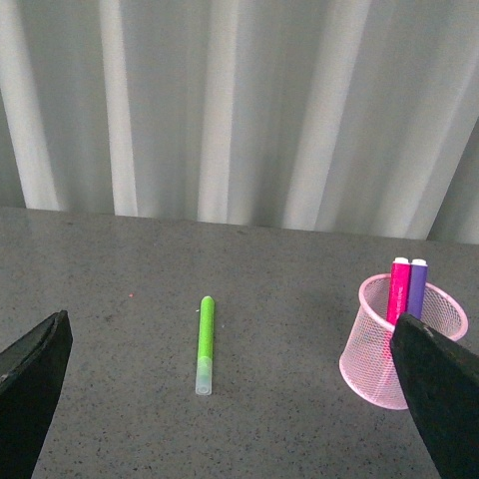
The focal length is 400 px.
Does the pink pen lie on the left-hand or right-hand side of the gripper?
Looks like right.
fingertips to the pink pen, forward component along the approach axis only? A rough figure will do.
21cm forward.
